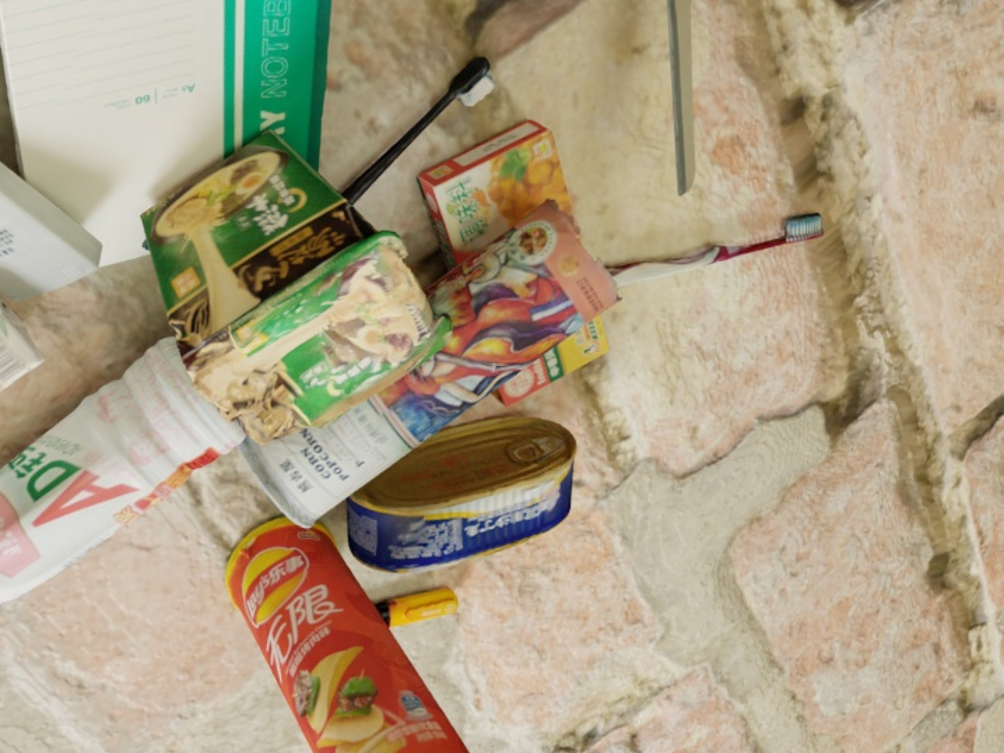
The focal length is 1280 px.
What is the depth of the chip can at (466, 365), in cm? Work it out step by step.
Edges: (262, 486), (587, 248)
Actual size across the line of sight: about 22.0 cm
Size in the image = sqrt((587 - 262)^2 + (486 - 248)^2) = 403 px
Depth = focal length * actual size / size in the image = 1280 * 22.0 / 403 = 69.9 cm
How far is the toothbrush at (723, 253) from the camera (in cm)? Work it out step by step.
Edges: (610, 276), (823, 223)
Actual size across the line of sight: about 14.0 cm
Size in the image = sqrt((823 - 610)^2 + (276 - 223)^2) = 219 px
Depth = focal length * actual size / size in the image = 1280 * 14.0 / 219 = 81.8 cm
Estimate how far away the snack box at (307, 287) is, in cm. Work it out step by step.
Edges: (209, 167), (359, 403)
Actual size across the line of sight: about 13.6 cm
Size in the image = sqrt((359 - 209)^2 + (403 - 167)^2) = 280 px
Depth = focal length * actual size / size in the image = 1280 * 13.6 / 280 = 62.2 cm
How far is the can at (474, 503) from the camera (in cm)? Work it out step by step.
Edges: (346, 525), (574, 459)
Actual size across the line of sight: about 14.2 cm
Size in the image = sqrt((574 - 346)^2 + (525 - 459)^2) = 237 px
Depth = focal length * actual size / size in the image = 1280 * 14.2 / 237 = 76.7 cm
